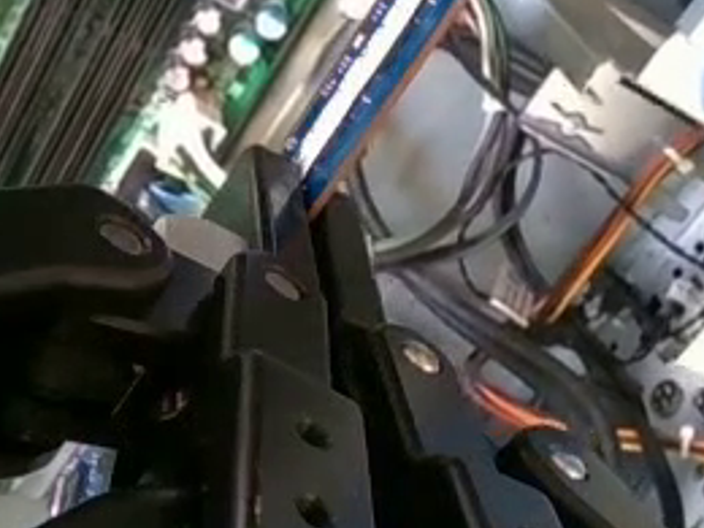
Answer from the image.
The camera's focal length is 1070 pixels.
1. In this picture, how far from the camera is the ram at <418, 14>? Answer in a sentence.
The ram at <418, 14> lies at roughly 15.1 cm from the camera.
2. Can you see whether pixel <190, 1> or pixel <63, 442> is farther from the camera? Answer in a sentence.
Measured from the camera, the farther of pixel <190, 1> and pixel <63, 442> is pixel <190, 1>.
3. If I'm looking through this camera, how far away is pixel <58, 104>? Answer in a sentence.
The picture puts pixel <58, 104> at a depth of 29.3 cm.
4. Order pixel <659, 280> and pixel <120, 215> by distance to the camera: which is closest? Answer in a sentence.
In this photo, of pixel <659, 280> and pixel <120, 215>, the one closer to the camera is pixel <120, 215>.
5. Which is nearest the camera out of pixel <323, 264> and pixel <250, 128>? Answer in a sentence.
Between pixel <323, 264> and pixel <250, 128>, the one more in the foreground is pixel <323, 264>.
6. Estimate the true distance between the ram at <418, 14> and pixel <250, 128>. Answer in a sentence.
In the real scene, the ram at <418, 14> and pixel <250, 128> are separated by 16.8 cm, point to point.
